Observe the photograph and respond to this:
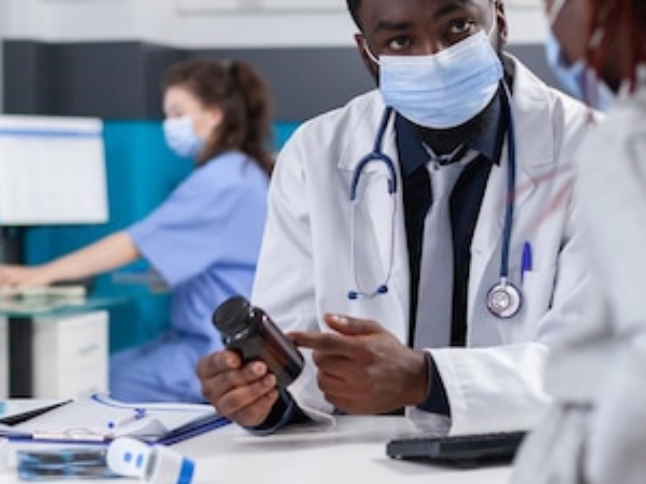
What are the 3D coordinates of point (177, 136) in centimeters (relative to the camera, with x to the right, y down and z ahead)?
(-40, -29, 463)

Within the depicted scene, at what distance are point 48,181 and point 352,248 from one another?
2871mm

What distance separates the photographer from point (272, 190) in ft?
6.96

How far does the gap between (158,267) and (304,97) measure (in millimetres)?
1271

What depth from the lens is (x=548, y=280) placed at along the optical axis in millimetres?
1966

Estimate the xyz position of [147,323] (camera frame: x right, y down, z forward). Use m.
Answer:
(-0.56, 0.26, 5.31)

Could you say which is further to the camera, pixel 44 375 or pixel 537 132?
pixel 44 375

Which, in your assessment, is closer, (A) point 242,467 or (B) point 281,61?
(A) point 242,467

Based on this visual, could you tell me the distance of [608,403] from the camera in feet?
2.97

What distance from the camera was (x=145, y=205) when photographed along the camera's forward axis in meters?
5.26

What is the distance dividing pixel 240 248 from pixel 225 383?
231cm

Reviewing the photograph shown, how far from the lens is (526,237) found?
1979 millimetres

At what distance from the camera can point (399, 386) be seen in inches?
68.5

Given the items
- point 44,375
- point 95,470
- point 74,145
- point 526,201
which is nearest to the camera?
point 95,470

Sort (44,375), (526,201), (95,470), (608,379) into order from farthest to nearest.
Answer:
(44,375)
(526,201)
(95,470)
(608,379)

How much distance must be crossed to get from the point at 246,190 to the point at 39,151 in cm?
92

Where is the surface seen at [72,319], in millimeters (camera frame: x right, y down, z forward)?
(-617, 191, 4121)

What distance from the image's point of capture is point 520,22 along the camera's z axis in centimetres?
503

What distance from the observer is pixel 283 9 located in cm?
519

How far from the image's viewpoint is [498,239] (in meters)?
2.00

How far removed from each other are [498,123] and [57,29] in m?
3.30

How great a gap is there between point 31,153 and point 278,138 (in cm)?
84

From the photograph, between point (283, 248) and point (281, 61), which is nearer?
point (283, 248)
